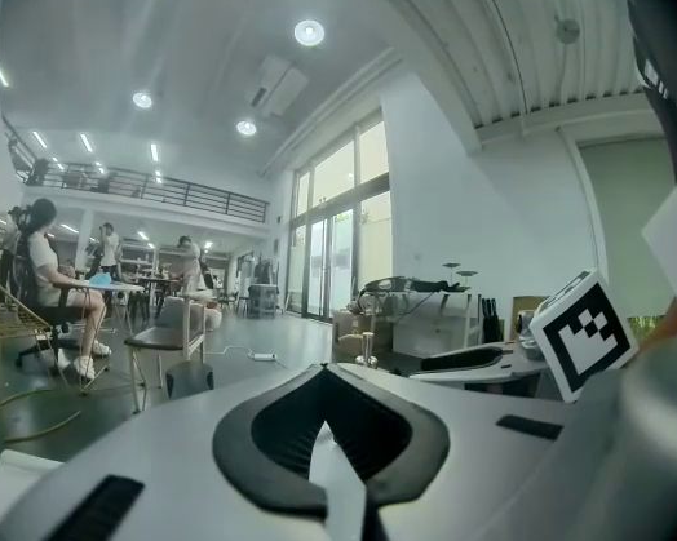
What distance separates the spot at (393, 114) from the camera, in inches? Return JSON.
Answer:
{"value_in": 110.4}
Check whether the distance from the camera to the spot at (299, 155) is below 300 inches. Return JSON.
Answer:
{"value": true}
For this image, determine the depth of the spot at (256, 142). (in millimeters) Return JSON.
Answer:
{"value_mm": 4987}
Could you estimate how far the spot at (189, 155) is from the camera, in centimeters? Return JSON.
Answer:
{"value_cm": 448.4}
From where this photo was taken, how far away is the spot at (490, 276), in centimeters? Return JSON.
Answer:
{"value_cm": 182.9}
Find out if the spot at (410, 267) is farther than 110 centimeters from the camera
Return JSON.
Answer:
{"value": true}
